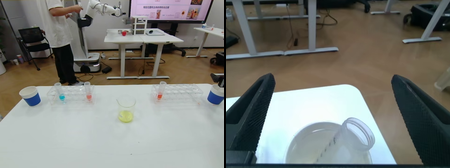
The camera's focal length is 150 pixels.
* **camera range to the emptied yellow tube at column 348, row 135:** 14 centimetres
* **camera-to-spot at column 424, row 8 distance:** 230 centimetres
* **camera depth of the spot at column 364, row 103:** 30 centimetres
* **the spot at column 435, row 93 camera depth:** 141 centimetres
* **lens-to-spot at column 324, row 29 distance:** 205 centimetres
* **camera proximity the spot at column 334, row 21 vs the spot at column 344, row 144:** The spot at column 344, row 144
